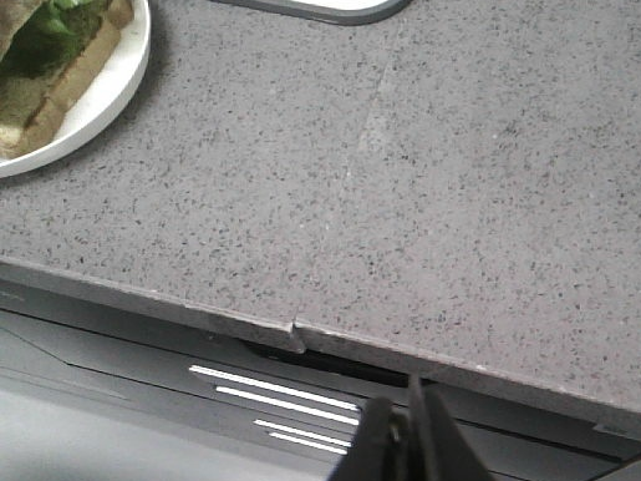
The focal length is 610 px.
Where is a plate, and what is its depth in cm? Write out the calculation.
Pixel: (115, 86)
Endpoints: (35, 169), (150, 13)
Apparent size = √((150 - 35)² + (169 - 13)²) = 194 px
Physical size ≈ 11.6 cm
Depth = focal length × physical size / apparent size = 610 × 11.6 / 194 = 36.5 cm
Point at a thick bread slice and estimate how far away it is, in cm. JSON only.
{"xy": [34, 105], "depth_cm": 34.7}
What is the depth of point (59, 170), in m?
0.35
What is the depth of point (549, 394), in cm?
29.2
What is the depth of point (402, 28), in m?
0.39
